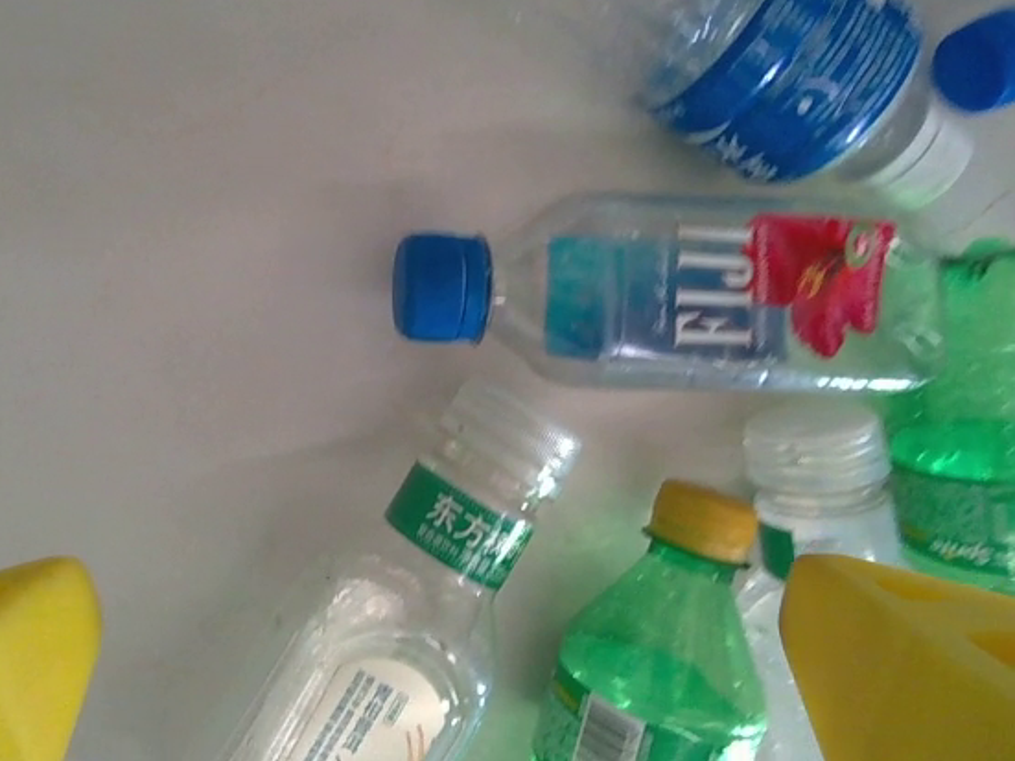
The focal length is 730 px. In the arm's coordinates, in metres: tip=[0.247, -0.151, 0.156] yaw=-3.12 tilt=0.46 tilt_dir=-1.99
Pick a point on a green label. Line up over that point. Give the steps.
Green label: pixel (468, 537)
Spot straight below the gripper: (345, 422)
Error right in the picture ≈ 0.027 m
Error up in the picture ≈ -0.024 m
Picture right, in the arm's axes = (cos(yaw), sin(yaw)) = (cos(-3.12), sin(-3.12)) = (-1.000, -0.022)
Picture up, in the arm's axes = (-sin(yaw), cos(yaw)) = (0.022, -1.000)
Move = error right × picture right + error up × picture up = 0.027 × (-1.000, -0.022) + (-0.024) × (0.022, -1.000) = (-0.028, 0.023) m
Target = tip + move = (0.247, -0.151) + (-0.028, 0.023) = (0.219, -0.128) m
Length of the move = √((-0.028)² + 0.023²) = 0.036 m
Already lined up (within 0.02 m)? 0.036 ≥ 0.02, so no
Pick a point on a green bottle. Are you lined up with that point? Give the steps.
Green bottle: pixel (656, 690)
Spot straight below the gripper: (345, 422)
Error right in the picture ≈ 0.080 m
Error up in the picture ≈ -0.070 m
Picture right, in the arm's axes = (cos(yaw), sin(yaw)) = (cos(-3.12), sin(-3.12)) = (-1.000, -0.022)
Picture up, in the arm's axes = (-sin(yaw), cos(yaw)) = (0.022, -1.000)
Move = error right × picture right + error up × picture up = 0.080 × (-1.000, -0.022) + (-0.070) × (0.022, -1.000) = (-0.082, 0.068) m
Target = tip + move = (0.247, -0.151) + (-0.082, 0.068) = (0.165, -0.083) m
Length of the move = √((-0.082)² + 0.068²) = 0.107 m
Lined up (within 0.02 m)? 0.107 ≥ 0.02, so no
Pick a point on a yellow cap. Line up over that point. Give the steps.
Yellow cap: pixel (702, 520)
Spot straight below the gripper: (345, 422)
Error right in the picture ≈ 0.099 m
Error up in the picture ≈ -0.027 m
Picture right, in the arm's axes = (cos(yaw), sin(yaw)) = (cos(-3.12), sin(-3.12)) = (-1.000, -0.022)
Picture up, in the arm's axes = (-sin(yaw), cos(yaw)) = (0.022, -1.000)
Move = error right × picture right + error up × picture up = 0.099 × (-1.000, -0.022) + (-0.027) × (0.022, -1.000) = (-0.100, 0.025) m
Target = tip + move = (0.247, -0.151) + (-0.100, 0.025) = (0.147, -0.126) m
Length of the move = √((-0.100)² + 0.025²) = 0.103 m
Already lined up (within 0.02 m)? 0.103 ≥ 0.02, so no
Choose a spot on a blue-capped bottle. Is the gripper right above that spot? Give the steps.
Blue-capped bottle: pixel (623, 290)
Spot straight below the gripper: (345, 422)
Error right in the picture ≈ 0.069 m
Error up in the picture ≈ 0.041 m
Picture right, in the arm's axes = (cos(yaw), sin(yaw)) = (cos(-3.12), sin(-3.12)) = (-1.000, -0.022)
Picture up, in the arm's axes = (-sin(yaw), cos(yaw)) = (0.022, -1.000)
Move = error right × picture right + error up × picture up = 0.069 × (-1.000, -0.022) + 0.041 × (0.022, -1.000) = (-0.068, -0.043) m
Target = tip + move = (0.247, -0.151) + (-0.068, -0.043) = (0.179, -0.194) m
Length of the move = √((-0.068)² + (-0.043)²) = 0.080 m
Lined up (within 0.02 m)? 0.080 ≥ 0.02, so no
